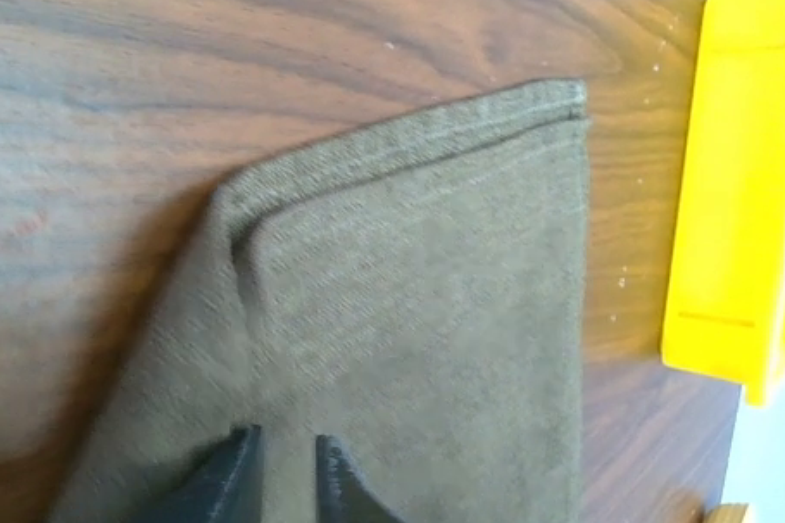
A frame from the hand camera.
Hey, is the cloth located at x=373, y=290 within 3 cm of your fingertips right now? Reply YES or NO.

NO

